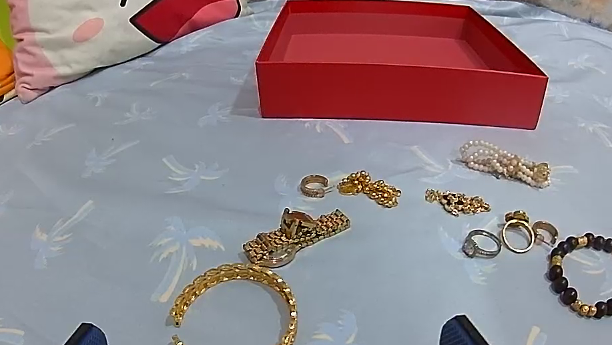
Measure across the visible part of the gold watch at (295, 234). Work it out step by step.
Actual span ≈ 2.1 cm
Opposite edges: (283, 212), (303, 248)
Span in the image = √((303 − 283)² + (248 − 212)²) = 41 px
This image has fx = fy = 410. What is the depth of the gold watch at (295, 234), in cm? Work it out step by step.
Distance from the camera = focal length × actual span ÷ span in the image = 410 × 2.1 ÷ 41 = 21.0 cm
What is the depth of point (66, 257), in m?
0.217
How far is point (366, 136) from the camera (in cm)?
29.8
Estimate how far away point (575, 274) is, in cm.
17.4
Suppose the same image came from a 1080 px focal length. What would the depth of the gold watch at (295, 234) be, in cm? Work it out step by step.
Distance from the camera = focal length × actual span ÷ span in the image = 1080 × 2.1 ÷ 41 = 55.3 cm
